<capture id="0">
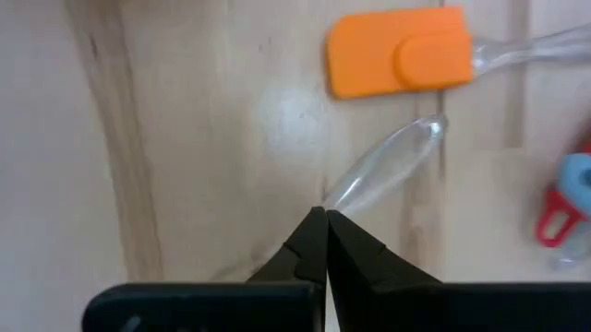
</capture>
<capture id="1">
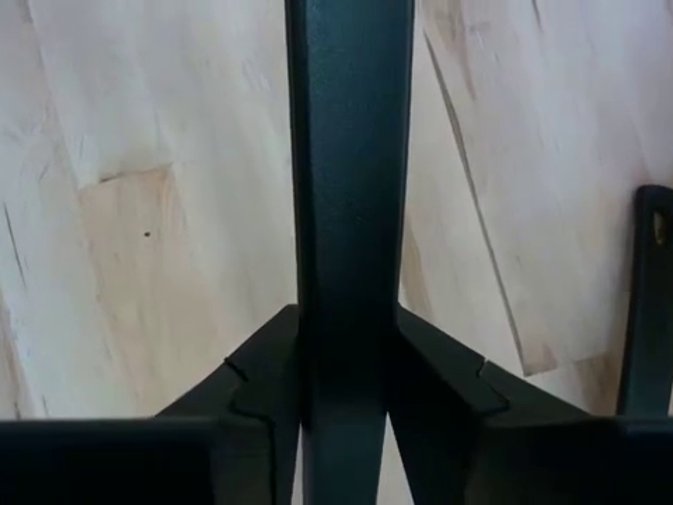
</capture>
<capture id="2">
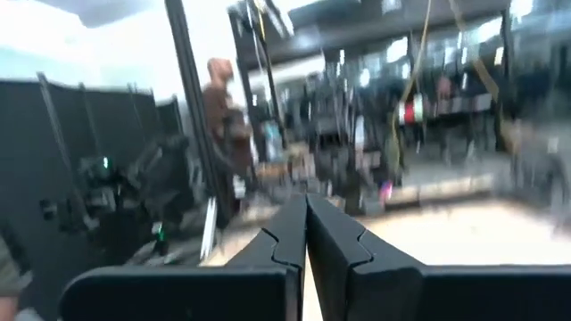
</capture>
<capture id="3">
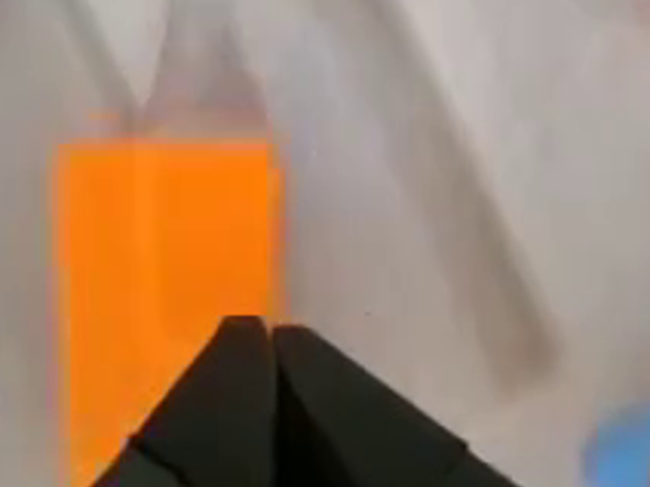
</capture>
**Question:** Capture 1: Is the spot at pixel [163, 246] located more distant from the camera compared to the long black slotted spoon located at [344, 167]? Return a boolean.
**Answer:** true

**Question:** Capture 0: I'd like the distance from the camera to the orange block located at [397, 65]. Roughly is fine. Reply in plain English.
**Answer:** Estimated at 12 centimeters.

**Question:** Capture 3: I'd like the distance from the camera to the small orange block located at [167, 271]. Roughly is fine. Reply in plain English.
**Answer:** 13 centimeters from the camera.

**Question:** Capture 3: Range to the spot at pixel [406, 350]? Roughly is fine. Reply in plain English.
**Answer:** Estimated at 16 centimeters.

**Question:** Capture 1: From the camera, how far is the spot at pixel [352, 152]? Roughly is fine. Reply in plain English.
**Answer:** The depth is 7 centimeters.

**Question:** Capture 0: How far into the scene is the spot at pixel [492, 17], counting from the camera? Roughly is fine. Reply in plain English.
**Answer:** Close to 13 centimeters.

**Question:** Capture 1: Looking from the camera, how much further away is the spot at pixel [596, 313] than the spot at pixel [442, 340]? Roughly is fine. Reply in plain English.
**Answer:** Depth difference is 14 centimeters.

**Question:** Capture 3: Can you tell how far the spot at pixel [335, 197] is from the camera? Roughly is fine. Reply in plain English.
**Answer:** About 16 centimeters from the camera.

